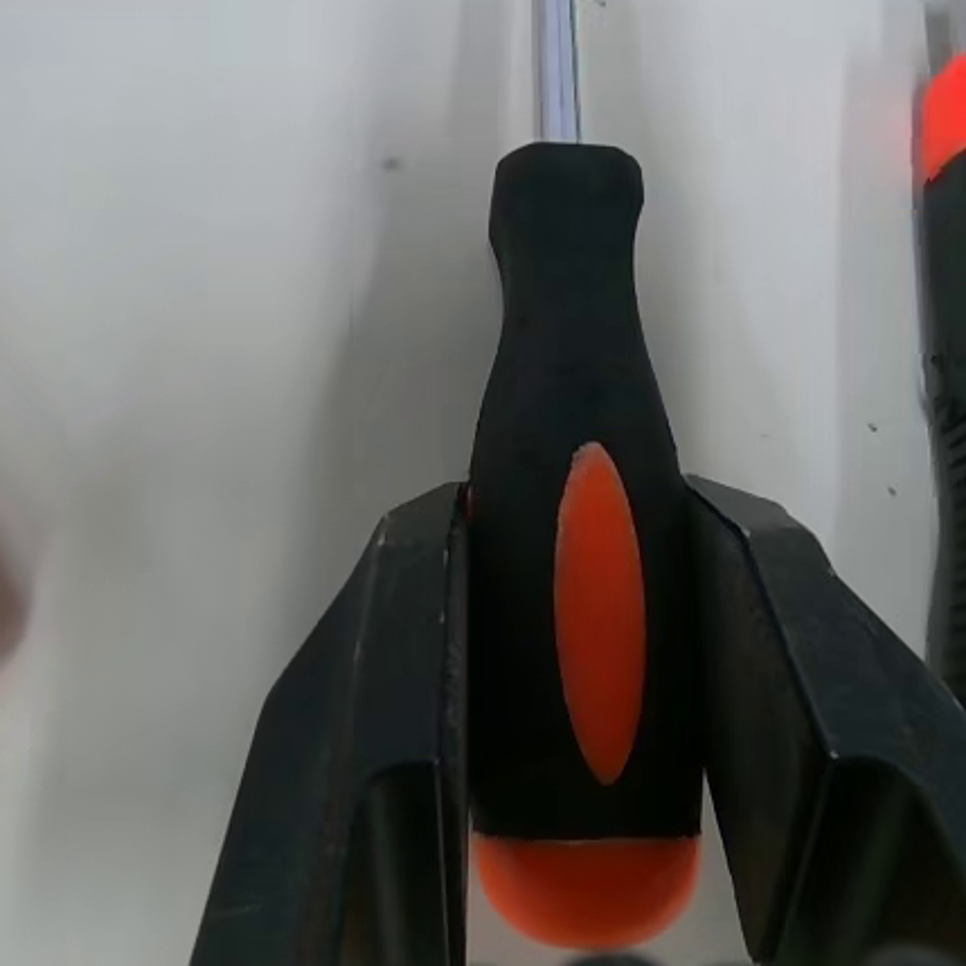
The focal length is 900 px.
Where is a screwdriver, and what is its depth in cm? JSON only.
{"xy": [584, 766], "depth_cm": 8.1}
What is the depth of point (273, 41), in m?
0.124
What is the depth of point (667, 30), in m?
0.131
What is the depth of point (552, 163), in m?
0.110
